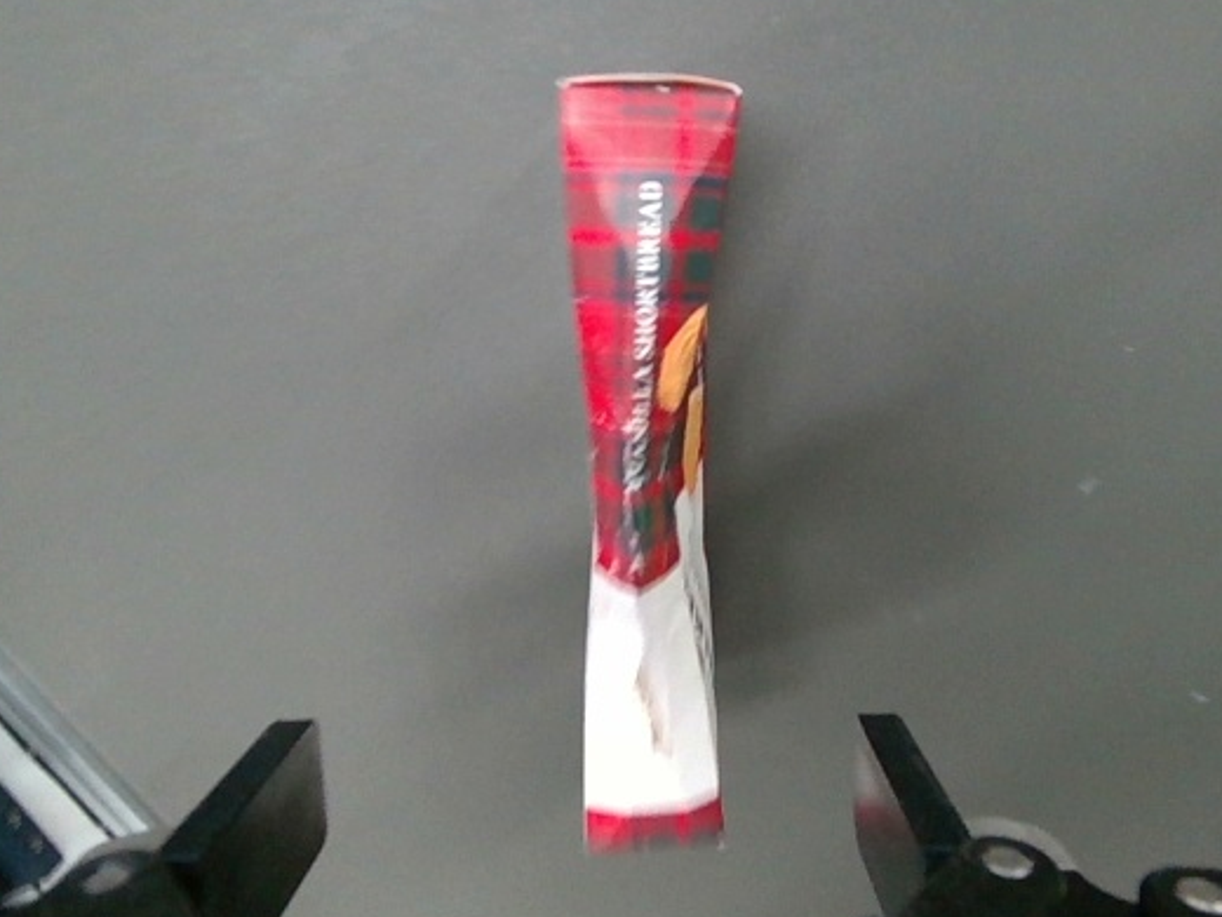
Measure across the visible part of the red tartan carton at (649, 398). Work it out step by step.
Physical size ~ 20.4 cm
Edges: (649, 76), (649, 842)
Apparent size = 842 - 76 = 766 px
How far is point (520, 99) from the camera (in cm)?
29.7
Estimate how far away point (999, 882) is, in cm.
9.9
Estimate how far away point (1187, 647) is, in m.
0.370
